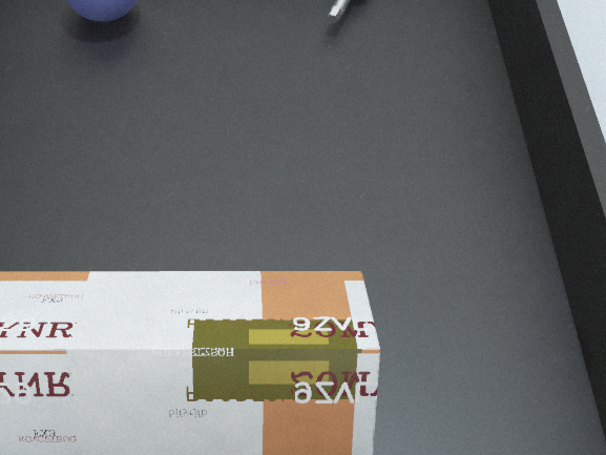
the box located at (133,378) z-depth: 16.0 inches.
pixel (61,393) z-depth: 16.0 inches.
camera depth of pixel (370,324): 16.7 inches.
